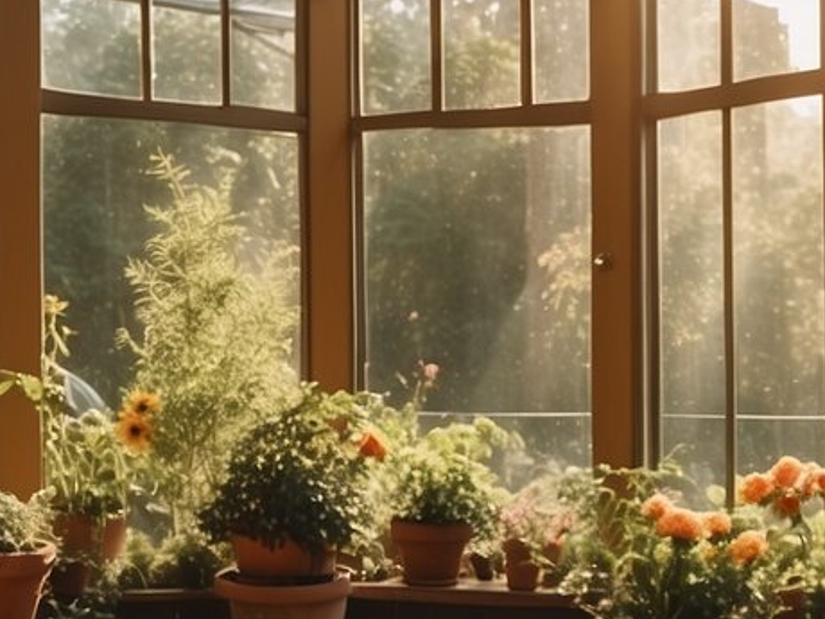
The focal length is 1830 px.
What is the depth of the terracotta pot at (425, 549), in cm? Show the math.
Edges: (389, 535), (472, 535)
Real size ≈ 30.5 cm
Size in the image = 472 - 389 = 83 px
Distance from the camera = focal length × real size / size in the image = 1830 × 30.5 / 83 = 672.5 cm
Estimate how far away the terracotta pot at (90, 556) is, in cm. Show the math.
Edges: (77, 513), (77, 599)
Real size ≈ 30.3 cm
Size in the image = 599 - 513 = 86 px
Distance from the camera = focal length × real size / size in the image = 1830 × 30.3 / 86 = 644.8 cm
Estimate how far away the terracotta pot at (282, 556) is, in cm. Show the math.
Edges: (231, 556), (335, 567)
Real size ≈ 35.9 cm
Size in the image = √((335 - 231)² + (567 - 556)²) = 105 px
Distance from the camera = focal length × real size / size in the image = 1830 × 35.9 / 105 = 625.7 cm
